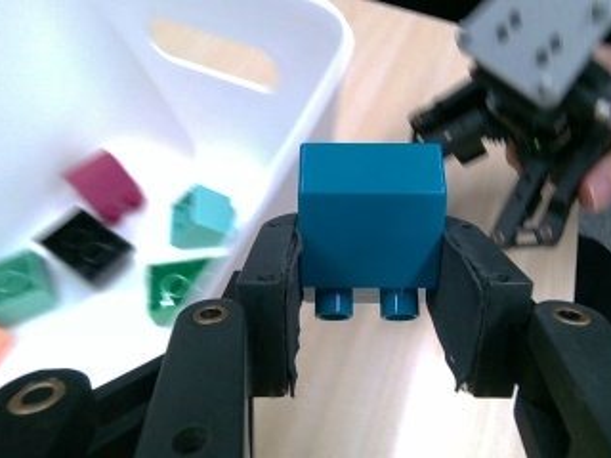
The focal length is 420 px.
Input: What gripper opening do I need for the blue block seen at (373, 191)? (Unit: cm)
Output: 3.3
